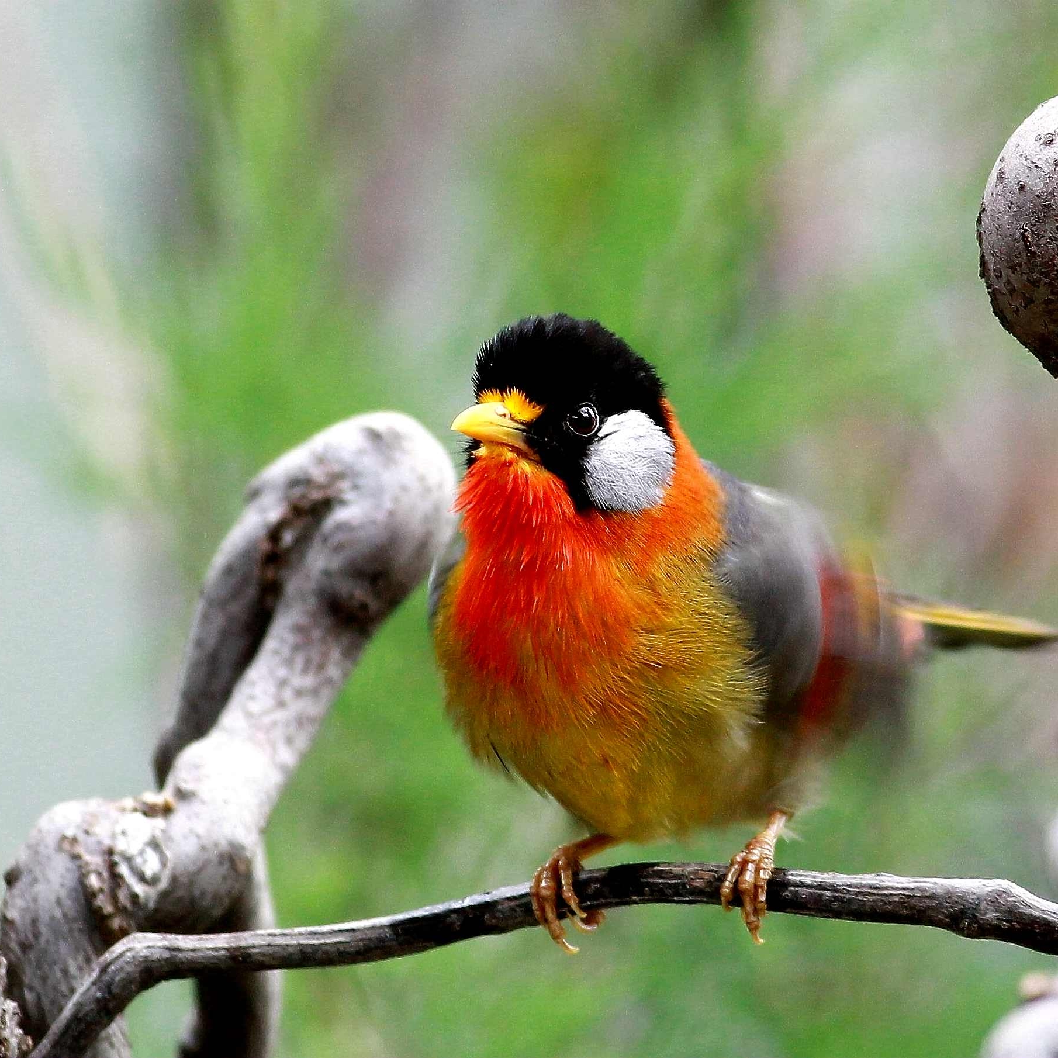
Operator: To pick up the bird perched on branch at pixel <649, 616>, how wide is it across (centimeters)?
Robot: 7.6
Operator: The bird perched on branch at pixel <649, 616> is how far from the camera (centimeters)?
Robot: 41.1
